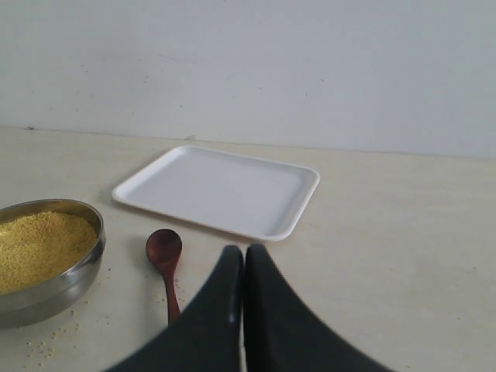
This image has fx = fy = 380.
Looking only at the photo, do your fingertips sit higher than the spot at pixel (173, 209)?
no
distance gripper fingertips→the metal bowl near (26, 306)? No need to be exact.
27 cm
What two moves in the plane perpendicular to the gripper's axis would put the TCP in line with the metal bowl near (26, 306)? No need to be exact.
left 17 cm, down 14 cm
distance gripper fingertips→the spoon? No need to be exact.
33 cm
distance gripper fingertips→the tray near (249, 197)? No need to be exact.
41 cm
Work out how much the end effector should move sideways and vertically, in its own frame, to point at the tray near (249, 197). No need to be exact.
right 1 cm, down 15 cm
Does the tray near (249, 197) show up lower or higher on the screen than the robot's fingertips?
higher
